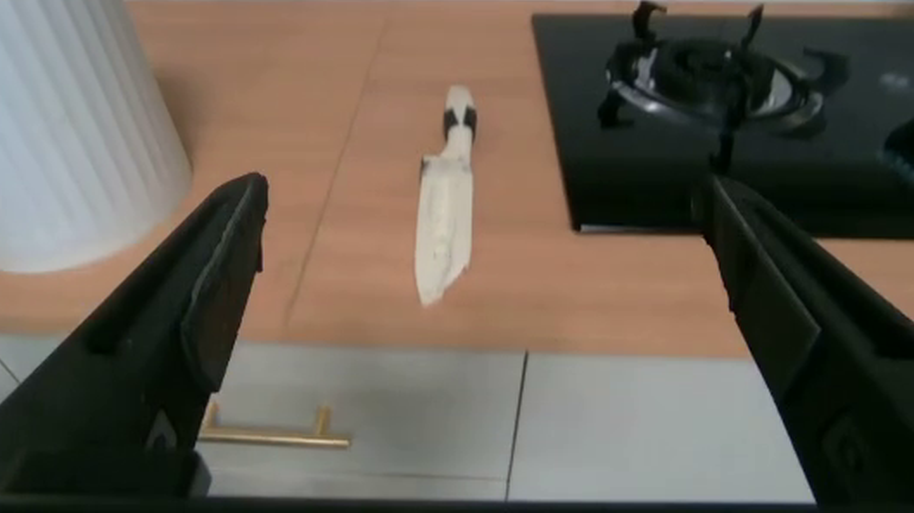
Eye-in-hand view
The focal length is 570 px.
How much distance lies between the knife and the holder, point to point, in cm? Round it. ~27 cm
From this photo, how wide is the knife, in cm? Round it. ~4 cm
